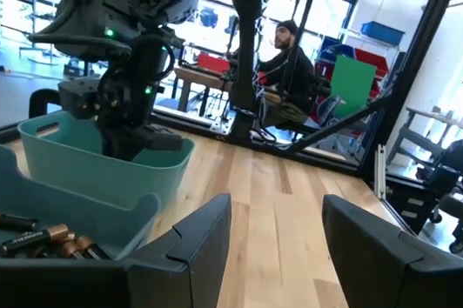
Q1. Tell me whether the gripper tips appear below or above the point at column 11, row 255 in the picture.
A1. Above

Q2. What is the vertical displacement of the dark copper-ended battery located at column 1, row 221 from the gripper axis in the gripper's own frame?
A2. Down by 9.3cm

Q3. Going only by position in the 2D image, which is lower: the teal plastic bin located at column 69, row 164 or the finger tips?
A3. The finger tips

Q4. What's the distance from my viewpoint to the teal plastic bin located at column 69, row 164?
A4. 32.9cm

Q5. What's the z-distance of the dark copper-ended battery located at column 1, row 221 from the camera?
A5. 27.0cm

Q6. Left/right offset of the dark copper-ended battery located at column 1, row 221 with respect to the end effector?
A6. Left by 25.6cm

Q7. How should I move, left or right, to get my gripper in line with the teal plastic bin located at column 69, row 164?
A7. Left

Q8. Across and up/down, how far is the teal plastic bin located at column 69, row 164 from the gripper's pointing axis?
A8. Left by 22.8cm; down by 6.3cm

